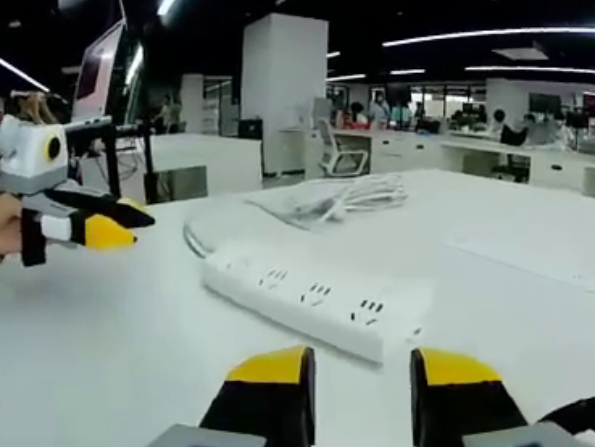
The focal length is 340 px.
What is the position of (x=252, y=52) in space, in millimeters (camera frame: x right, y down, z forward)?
(-866, -2853, 5241)

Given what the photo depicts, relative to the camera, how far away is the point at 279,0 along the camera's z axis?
4400 mm

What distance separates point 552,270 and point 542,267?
0.013 metres

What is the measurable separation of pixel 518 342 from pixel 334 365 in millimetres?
141

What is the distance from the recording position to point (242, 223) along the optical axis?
1.761 ft

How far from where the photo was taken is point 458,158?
112.22 inches

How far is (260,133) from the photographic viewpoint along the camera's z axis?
5203 mm

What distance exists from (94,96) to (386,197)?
2.554 ft

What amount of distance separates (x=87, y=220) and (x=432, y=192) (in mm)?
658

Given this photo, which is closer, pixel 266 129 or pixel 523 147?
pixel 523 147

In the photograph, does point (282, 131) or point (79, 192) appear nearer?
point (79, 192)

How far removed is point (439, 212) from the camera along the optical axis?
0.564 meters

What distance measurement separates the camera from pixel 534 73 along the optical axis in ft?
13.173

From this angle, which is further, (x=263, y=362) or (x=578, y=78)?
(x=578, y=78)

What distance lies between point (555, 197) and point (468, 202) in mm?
278

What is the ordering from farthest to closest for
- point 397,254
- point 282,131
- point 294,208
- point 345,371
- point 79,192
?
point 282,131 → point 294,208 → point 397,254 → point 79,192 → point 345,371

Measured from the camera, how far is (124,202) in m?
0.339

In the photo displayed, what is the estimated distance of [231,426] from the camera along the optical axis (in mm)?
69

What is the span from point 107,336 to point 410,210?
50.7 cm

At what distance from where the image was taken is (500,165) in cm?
278.9

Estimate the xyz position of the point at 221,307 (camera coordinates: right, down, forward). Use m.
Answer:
(-0.070, 0.075, 0.296)

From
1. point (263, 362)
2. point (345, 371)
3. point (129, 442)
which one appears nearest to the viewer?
point (263, 362)

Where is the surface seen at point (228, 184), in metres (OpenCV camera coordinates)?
(-0.468, -0.252, 2.240)
